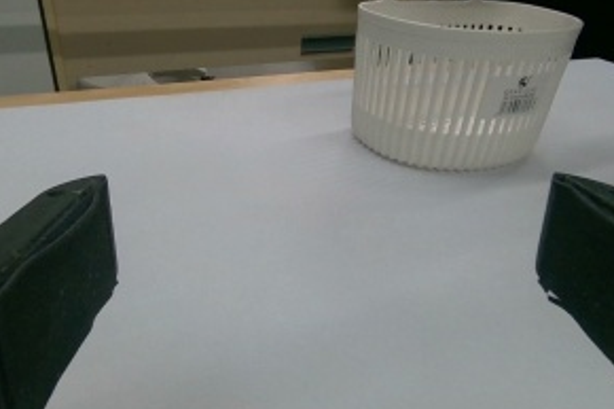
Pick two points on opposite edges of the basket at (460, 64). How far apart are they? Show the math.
Physical size ≈ 14.8 cm
Opposite edges: (357, 17), (554, 96)
Size in the image = √((554 - 357)² + (96 - 17)²) = 212 px
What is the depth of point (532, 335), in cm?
20.0
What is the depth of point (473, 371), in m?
0.183
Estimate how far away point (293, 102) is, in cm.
44.3
